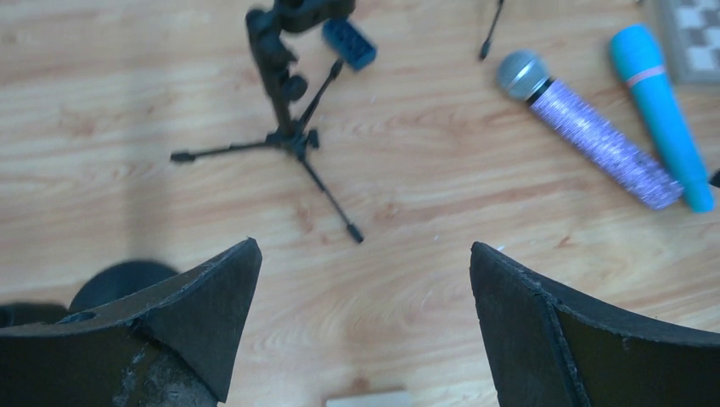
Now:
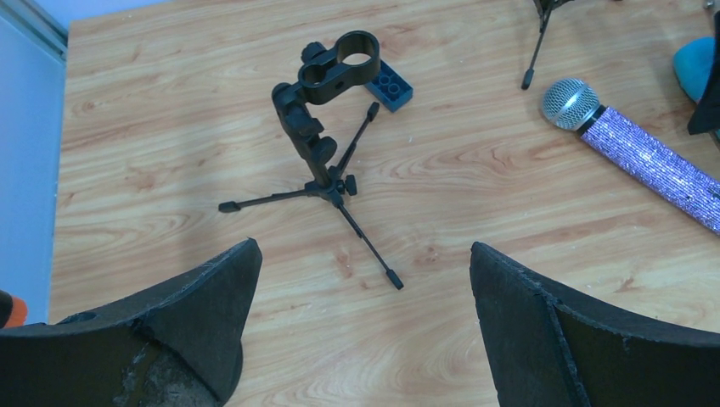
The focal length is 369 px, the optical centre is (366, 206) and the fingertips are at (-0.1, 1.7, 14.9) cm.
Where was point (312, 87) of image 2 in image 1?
[288, 16]
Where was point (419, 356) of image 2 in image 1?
[378, 307]
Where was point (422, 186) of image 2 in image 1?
[383, 146]
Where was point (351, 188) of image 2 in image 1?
[313, 142]
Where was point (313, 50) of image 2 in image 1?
out of view
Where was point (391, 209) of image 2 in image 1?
[352, 167]
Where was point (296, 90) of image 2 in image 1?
[272, 17]
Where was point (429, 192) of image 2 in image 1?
[389, 152]
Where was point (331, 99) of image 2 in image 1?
[306, 30]
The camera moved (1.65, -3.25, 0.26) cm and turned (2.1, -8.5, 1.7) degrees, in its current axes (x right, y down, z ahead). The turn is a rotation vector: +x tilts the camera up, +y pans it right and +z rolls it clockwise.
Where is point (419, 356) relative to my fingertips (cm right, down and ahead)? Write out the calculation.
In image 1: (378, 307)
Lens distortion: small
With the camera's turn undone = (378, 307) rotated by (-2.1, 8.5, -1.7) degrees = (437, 322)
Disparity in y = 322 - 356 = -34 px
Pixels from centre = 322 - 206 = 116 px
Depth = (focal length · move down - pixels from centre · move ahead) / disparity = (369 · (-3.25) - 116 · 0.26) / (-34) = (-1199.25 - 30.16) / (-34) = -1229.41 / (-34) = 36.2 cm
Right of the camera = (x - centre x) · depth / focal length = (419 - 366) · 36.2 / 369 = 5.2 cm
Down from the camera = (y - centre y) · depth / focal length = (356 - 206) · 36.2 / 369 = 14.7 cm
Offset = (right, down, depth) - fingertips = (5.2, 14.7, 36.2) - (-0.1, 1.7, 14.9) = (5.3, 13.0, 21.3) cm
Between the fingers? no
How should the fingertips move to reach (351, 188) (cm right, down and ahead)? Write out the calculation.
In image 1: (313, 142)
Lens distortion: small
With the camera's turn undone = (313, 142) rotated by (-2.1, 8.5, -1.7) degrees = (367, 157)
Disparity in y = 157 - 188 = -31 px
Pixels from centre = 157 - 206 = -49 px
Depth = (focal length · move down - pixels from centre · move ahead) / disparity = (369 · (-3.25) - (-49) · 0.26) / (-31) = (-1199.25 - (-12.74)) / (-31) = -1186.51 / (-31) = 38.3 cm
Right of the camera = (x - centre x) · depth / focal length = (351 - 366) · 38.3 / 369 = -1.6 cm
Down from the camera = (y - centre y) · depth / focal length = (188 - 206) · 38.3 / 369 = -1.9 cm
Offset = (right, down, depth) - fingertips = (-1.6, -1.9, 38.3) - (-0.1, 1.7, 14.9) = (-1.5, -3.6, 23.4) cm
Between the fingers? no
